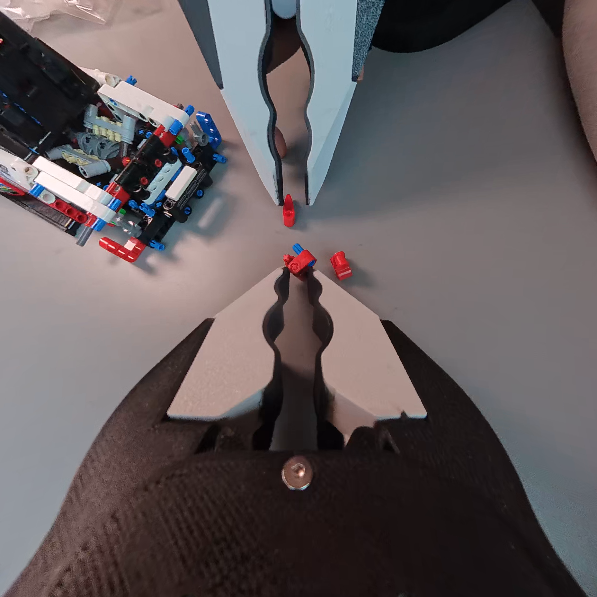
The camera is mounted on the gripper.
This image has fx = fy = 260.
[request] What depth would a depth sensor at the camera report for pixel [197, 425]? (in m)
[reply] About 0.063 metres.
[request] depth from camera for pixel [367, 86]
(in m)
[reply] About 0.198 metres.
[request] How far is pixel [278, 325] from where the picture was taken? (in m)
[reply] About 0.107 metres.
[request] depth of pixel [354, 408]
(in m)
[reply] About 0.066 metres.
